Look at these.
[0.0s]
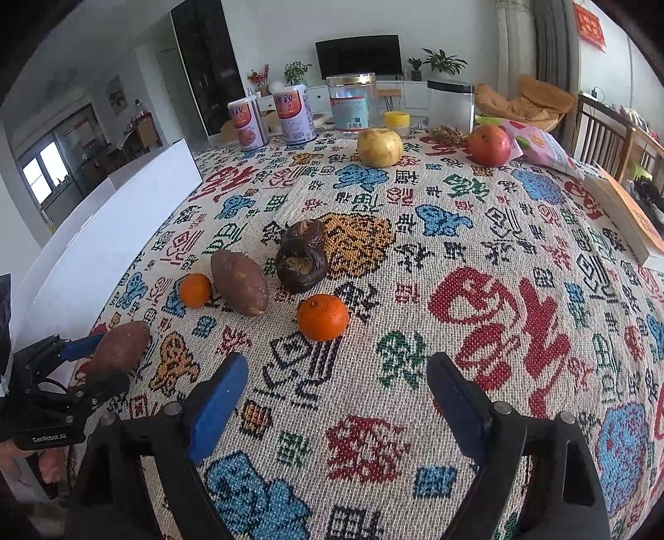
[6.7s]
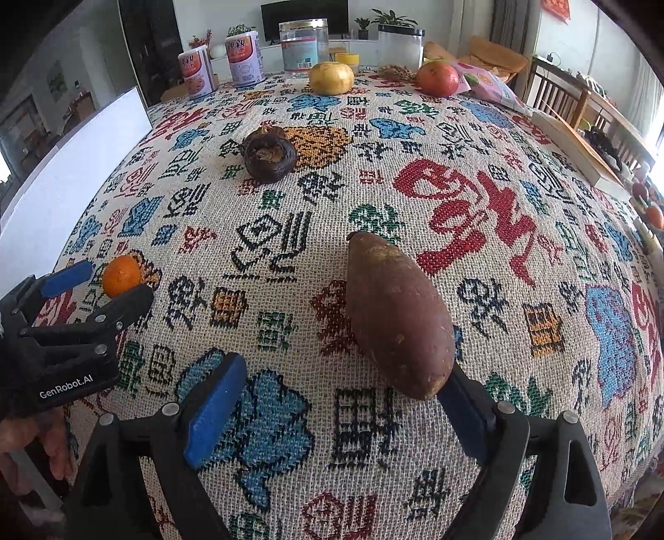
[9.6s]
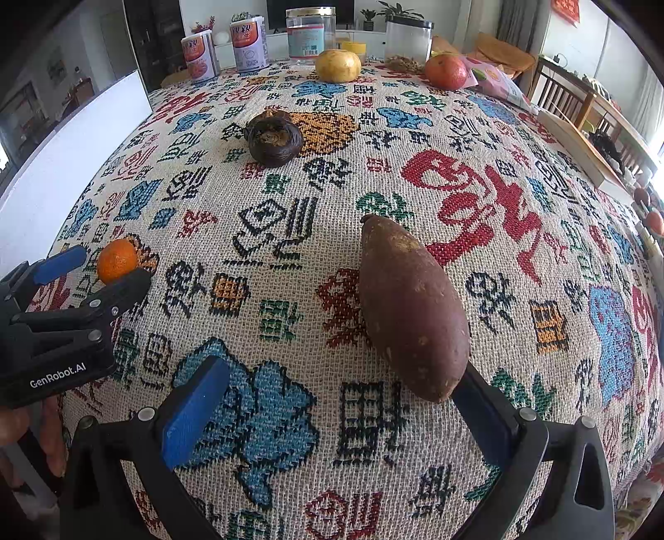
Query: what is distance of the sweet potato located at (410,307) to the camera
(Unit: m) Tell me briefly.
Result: Depth: 0.086 meters.
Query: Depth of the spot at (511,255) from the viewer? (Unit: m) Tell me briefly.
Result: It's about 0.138 meters away.
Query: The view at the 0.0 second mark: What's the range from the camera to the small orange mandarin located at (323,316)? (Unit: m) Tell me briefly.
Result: The small orange mandarin located at (323,316) sits about 0.159 meters away.
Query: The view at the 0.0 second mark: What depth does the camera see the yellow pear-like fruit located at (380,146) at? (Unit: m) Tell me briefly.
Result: Roughly 0.291 meters.
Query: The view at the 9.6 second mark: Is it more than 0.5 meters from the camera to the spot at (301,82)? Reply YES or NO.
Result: NO.
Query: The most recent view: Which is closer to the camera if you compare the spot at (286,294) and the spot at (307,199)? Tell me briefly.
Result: The spot at (286,294), it seems.
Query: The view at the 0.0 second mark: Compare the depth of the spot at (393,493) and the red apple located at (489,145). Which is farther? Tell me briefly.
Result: The red apple located at (489,145).
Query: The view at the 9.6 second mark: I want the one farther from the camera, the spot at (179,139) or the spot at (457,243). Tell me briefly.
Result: The spot at (179,139) is the farther one.
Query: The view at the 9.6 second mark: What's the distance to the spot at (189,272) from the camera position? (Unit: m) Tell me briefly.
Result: Roughly 0.132 meters.
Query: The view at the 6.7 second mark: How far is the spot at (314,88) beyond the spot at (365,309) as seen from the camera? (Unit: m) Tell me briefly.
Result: About 0.183 meters further away.
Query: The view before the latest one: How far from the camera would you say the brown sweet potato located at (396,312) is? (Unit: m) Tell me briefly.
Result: Estimated at 0.089 meters.
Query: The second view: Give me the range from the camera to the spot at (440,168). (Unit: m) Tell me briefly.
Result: Approximately 0.192 meters.
